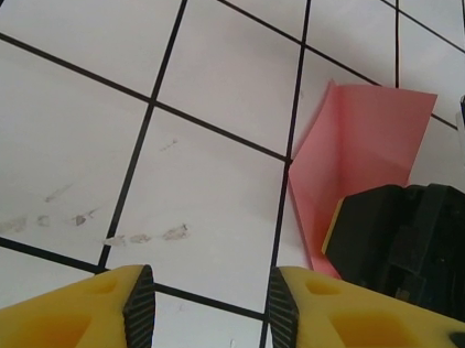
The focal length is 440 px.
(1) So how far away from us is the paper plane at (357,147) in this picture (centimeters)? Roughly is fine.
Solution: 32 cm
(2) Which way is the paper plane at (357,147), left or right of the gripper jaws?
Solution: Right
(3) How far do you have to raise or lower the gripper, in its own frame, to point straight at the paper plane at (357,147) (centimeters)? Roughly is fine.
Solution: 8 cm down
